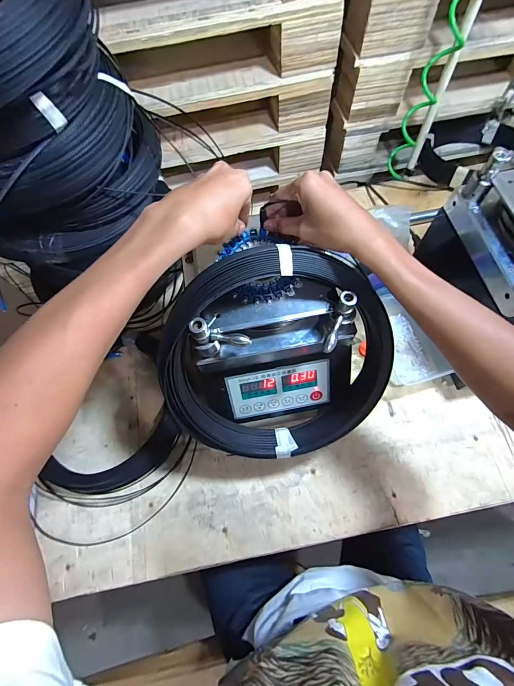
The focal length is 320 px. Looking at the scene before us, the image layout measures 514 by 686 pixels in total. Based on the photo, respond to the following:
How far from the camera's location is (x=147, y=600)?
3.949ft

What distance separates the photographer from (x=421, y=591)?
1.127ft

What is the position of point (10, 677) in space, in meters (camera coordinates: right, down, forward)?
(-0.116, 0.158, 0.151)

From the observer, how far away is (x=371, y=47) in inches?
25.08

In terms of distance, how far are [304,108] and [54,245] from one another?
0.63 metres

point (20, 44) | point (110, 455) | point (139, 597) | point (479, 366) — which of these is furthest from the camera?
point (139, 597)

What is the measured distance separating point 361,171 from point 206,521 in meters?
0.96

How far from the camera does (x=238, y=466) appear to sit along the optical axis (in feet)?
1.89

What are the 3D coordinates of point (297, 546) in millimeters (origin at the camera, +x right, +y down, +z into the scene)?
(67, 338, 529)

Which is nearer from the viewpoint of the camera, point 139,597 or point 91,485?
point 91,485

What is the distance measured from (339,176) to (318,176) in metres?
0.67

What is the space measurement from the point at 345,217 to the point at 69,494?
2.072ft

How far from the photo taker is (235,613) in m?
0.54

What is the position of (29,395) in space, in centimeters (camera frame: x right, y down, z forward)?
(-14.9, 3.5, 21.0)

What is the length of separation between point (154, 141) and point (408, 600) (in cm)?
73.3

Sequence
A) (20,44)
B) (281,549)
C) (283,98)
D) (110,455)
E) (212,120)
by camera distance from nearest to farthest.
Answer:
(20,44) < (281,549) < (110,455) < (283,98) < (212,120)

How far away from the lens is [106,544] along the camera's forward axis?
1.755 feet

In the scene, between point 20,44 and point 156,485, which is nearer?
point 20,44

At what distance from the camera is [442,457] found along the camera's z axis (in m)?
0.57

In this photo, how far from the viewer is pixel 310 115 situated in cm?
75.5

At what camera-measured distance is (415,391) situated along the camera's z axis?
61.6cm

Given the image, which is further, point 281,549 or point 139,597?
point 139,597

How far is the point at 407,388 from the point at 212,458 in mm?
391
